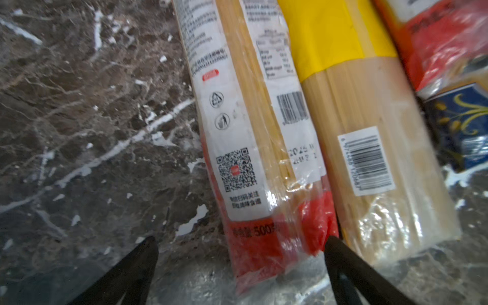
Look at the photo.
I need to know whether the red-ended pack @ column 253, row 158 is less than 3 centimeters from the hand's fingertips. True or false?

False

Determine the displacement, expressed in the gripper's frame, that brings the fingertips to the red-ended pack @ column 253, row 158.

Right by 1.0 centimeters, then up by 3.3 centimeters, then forward by 3.3 centimeters

